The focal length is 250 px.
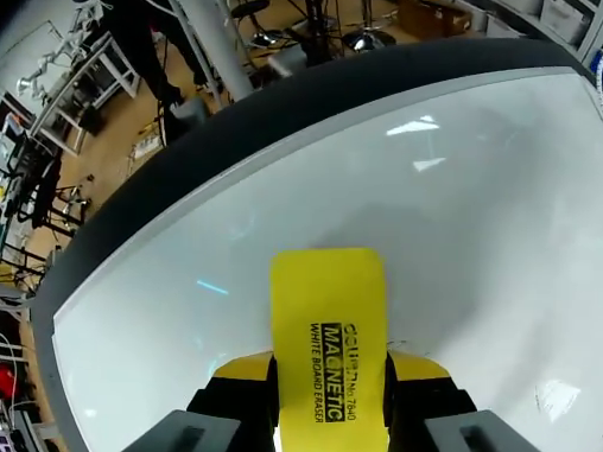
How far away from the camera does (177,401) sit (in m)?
0.125

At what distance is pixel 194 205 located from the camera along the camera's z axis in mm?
170

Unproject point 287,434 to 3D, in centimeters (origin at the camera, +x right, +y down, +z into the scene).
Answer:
(-0.9, 9.1, 8.2)

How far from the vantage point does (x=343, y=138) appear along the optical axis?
16.1 centimetres

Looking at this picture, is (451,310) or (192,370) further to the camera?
(192,370)

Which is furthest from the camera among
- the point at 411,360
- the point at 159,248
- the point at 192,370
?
the point at 159,248

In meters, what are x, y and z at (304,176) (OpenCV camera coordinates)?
(0.002, -0.032, 0.157)

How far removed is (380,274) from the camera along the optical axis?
0.099 meters

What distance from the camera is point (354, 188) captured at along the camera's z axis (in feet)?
0.480

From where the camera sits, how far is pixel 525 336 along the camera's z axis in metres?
0.090

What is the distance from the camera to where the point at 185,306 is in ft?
0.478

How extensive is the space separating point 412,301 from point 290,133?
5.45 inches

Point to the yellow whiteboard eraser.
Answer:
[328, 310]

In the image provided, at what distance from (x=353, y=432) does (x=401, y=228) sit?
0.108 metres

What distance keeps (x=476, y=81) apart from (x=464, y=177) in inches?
4.76

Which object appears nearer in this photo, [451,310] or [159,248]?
[451,310]

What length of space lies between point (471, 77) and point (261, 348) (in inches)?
10.84

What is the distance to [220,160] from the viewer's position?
0.181 m
